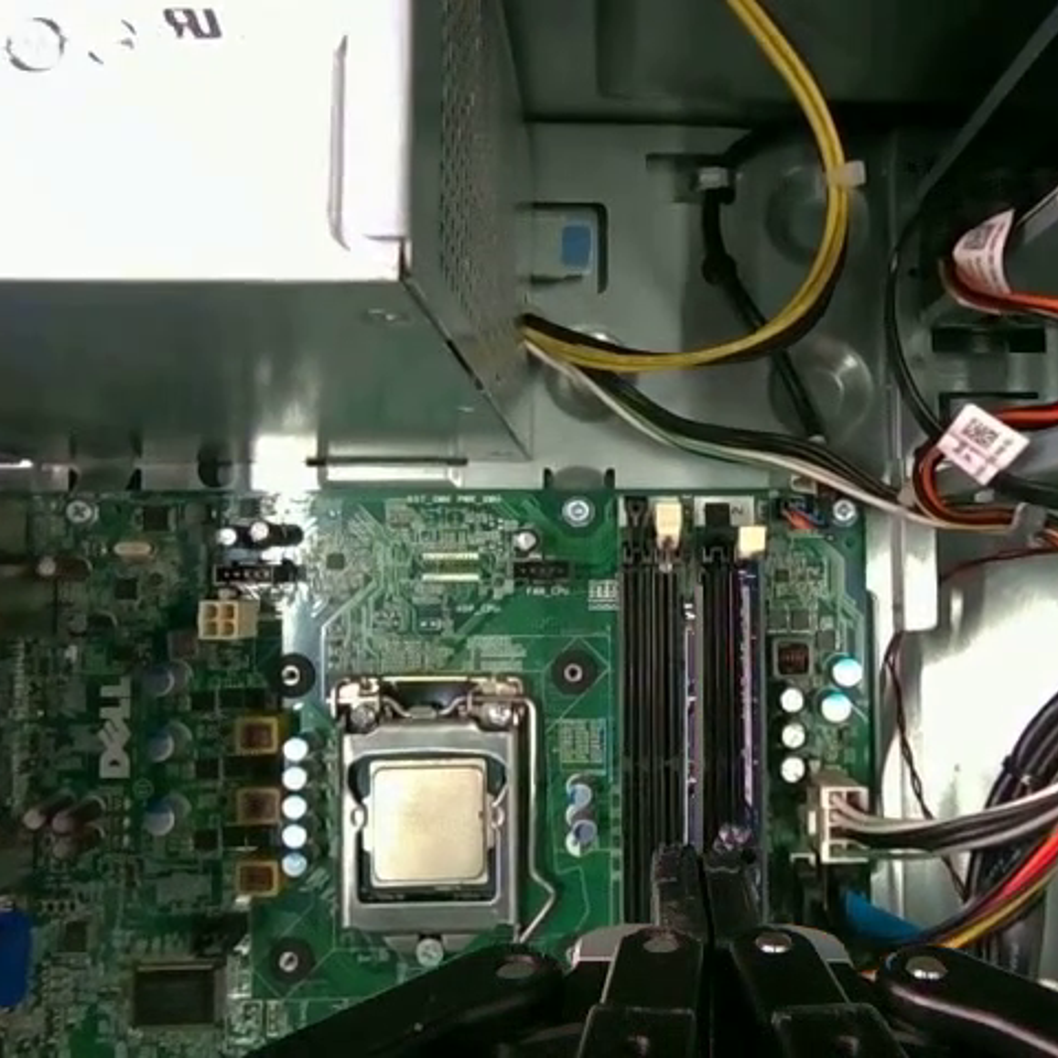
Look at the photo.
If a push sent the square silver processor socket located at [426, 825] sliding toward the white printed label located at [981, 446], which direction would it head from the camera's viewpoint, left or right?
Right
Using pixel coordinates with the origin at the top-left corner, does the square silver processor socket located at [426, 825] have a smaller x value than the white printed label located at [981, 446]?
Yes
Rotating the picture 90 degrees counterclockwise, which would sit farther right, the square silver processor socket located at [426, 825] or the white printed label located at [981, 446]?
The square silver processor socket
